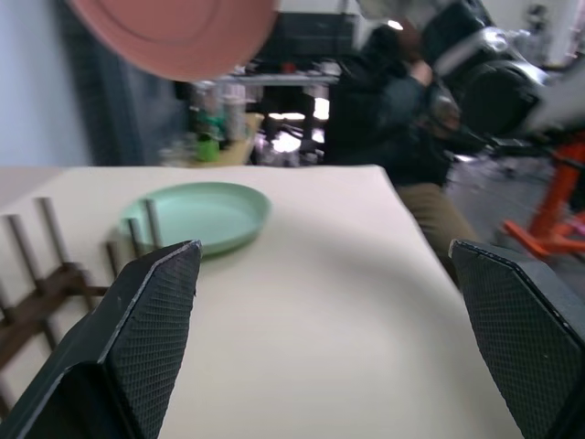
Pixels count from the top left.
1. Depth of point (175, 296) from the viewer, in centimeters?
8.3 centimeters.
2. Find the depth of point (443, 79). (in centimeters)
Point (443, 79) sits about 33.9 centimeters away.
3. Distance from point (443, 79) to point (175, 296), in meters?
Looks like 0.342 meters.
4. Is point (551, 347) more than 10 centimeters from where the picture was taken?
No.
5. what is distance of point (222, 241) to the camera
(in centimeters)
41.5 centimeters or so.
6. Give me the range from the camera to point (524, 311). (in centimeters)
7.1 centimeters, roughly.
